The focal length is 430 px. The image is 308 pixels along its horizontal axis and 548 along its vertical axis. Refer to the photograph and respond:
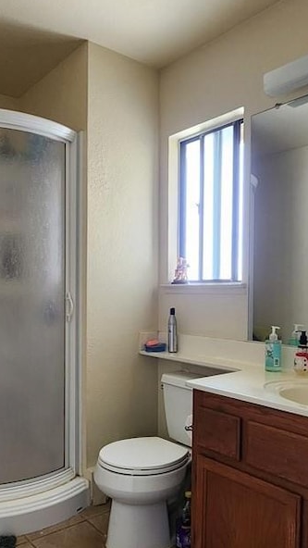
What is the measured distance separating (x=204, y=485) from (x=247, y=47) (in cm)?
201

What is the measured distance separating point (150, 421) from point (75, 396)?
534 millimetres

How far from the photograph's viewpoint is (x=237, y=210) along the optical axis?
7.68ft

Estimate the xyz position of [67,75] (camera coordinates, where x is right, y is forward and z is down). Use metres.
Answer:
(-0.52, 2.53, -1.13)

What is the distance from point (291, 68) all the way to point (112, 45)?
1.01 metres

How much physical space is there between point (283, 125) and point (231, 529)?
5.61 feet

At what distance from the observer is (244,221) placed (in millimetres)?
2239

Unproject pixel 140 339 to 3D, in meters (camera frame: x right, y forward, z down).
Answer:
(-0.09, 2.55, 0.40)

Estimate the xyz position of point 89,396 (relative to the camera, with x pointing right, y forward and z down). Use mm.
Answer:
(-361, 2279, 678)

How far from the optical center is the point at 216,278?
2.43 meters

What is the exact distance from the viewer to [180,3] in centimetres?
212

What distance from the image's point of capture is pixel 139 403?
2517mm

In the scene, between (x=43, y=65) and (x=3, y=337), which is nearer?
(x=3, y=337)

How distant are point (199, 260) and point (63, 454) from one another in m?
1.35

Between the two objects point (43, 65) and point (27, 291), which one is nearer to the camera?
point (27, 291)

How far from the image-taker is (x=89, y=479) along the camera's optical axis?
7.40 ft

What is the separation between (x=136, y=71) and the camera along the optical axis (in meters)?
2.59

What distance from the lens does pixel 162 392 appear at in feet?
8.52

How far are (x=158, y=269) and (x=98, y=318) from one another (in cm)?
54

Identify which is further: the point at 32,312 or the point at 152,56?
the point at 152,56

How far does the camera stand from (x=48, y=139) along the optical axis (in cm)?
226
